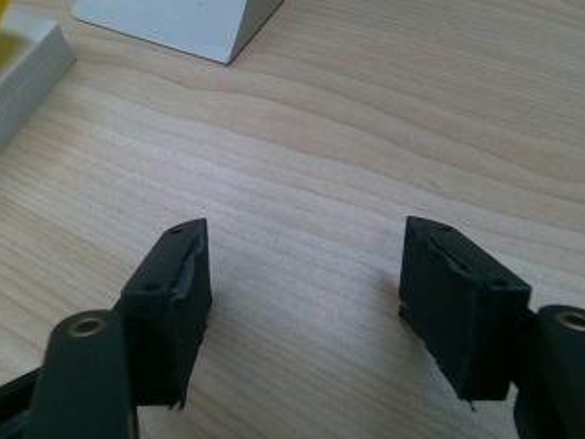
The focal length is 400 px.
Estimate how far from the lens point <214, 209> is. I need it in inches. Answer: approx. 4.8 in
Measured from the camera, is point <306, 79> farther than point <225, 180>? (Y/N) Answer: Y
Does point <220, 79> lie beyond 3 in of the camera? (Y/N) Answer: Y
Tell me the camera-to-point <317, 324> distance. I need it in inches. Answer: approx. 4.2 in
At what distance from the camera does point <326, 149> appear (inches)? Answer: approx. 5.4 in
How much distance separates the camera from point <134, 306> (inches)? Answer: approx. 2.5 in
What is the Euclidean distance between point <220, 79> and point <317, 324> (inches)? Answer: approx. 4.0 in
